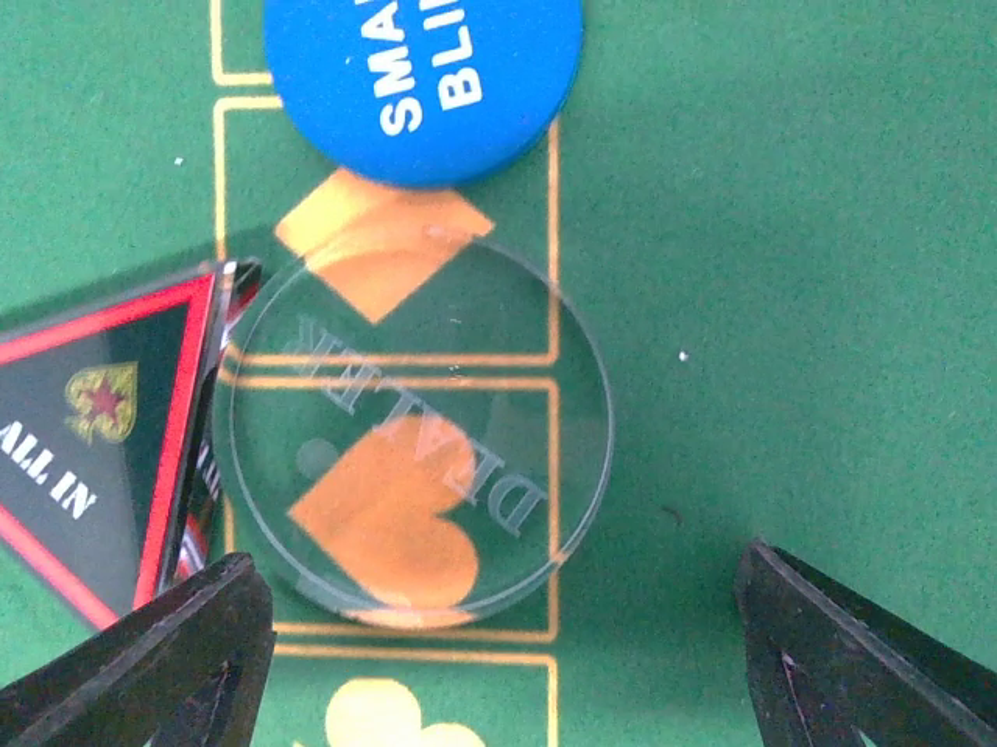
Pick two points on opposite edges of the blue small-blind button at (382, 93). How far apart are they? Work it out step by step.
Real span ~ 4.5 cm
Endpoints: (279, 93), (567, 93)
Apparent span = 567 - 279 = 288 px
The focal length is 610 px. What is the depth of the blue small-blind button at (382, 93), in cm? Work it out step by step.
Depth = focal length * real span / apparent span = 610 * 4.5 / 288 = 9.5 cm
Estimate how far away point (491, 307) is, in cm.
9.7
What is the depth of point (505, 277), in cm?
9.7
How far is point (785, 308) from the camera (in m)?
0.094
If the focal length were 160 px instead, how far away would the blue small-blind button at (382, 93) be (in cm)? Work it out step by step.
Depth = focal length * real span / apparent span = 160 * 4.5 / 288 = 2.5 cm
